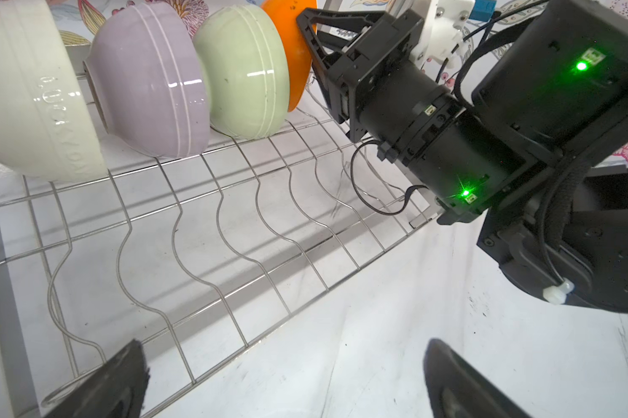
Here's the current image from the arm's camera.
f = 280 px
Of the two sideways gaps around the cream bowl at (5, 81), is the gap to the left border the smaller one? yes
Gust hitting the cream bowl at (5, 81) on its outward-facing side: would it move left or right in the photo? right
